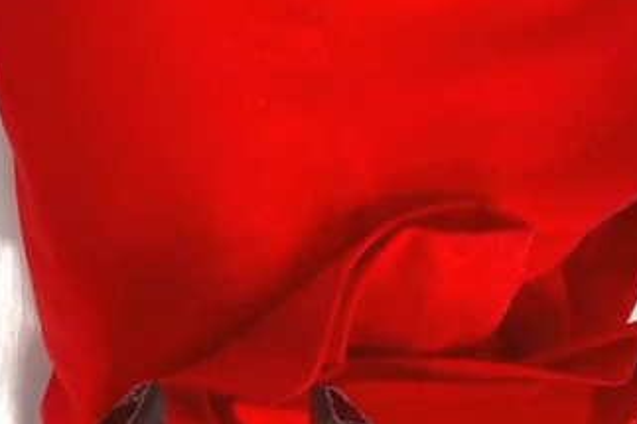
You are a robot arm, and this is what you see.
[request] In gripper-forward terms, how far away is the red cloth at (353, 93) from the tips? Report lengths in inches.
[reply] 2.8 in more.
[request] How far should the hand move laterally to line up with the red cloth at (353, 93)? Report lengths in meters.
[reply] Something like 0.027 m to the right.
